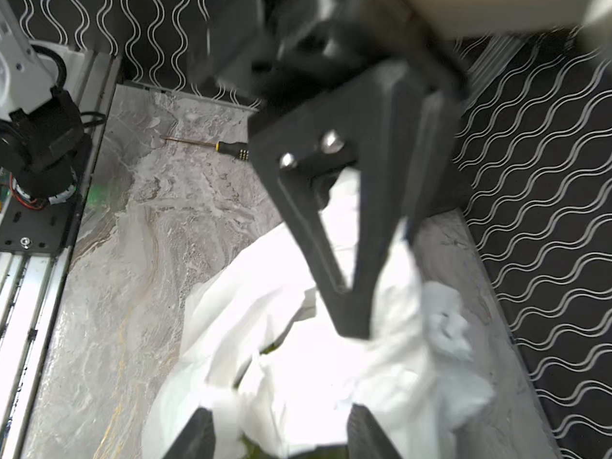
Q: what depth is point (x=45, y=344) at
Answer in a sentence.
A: The distance between the camera and point (x=45, y=344) comes out to 0.334 m.
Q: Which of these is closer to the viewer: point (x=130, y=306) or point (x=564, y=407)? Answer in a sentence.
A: Between point (x=564, y=407) and point (x=130, y=306), the nearer to the camera turns out to be point (x=130, y=306).
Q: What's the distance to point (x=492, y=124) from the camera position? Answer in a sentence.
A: The distance between the camera and point (x=492, y=124) comes out to 0.729 m.
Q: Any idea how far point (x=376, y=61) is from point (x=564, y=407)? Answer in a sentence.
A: The direct distance between point (x=376, y=61) and point (x=564, y=407) works out to 0.683 m.
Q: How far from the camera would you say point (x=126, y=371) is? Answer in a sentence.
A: In this image, the depth of point (x=126, y=371) is roughly 0.352 m.
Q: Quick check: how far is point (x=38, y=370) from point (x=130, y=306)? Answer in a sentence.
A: distance from point (x=38, y=370) to point (x=130, y=306) is roughly 0.107 m
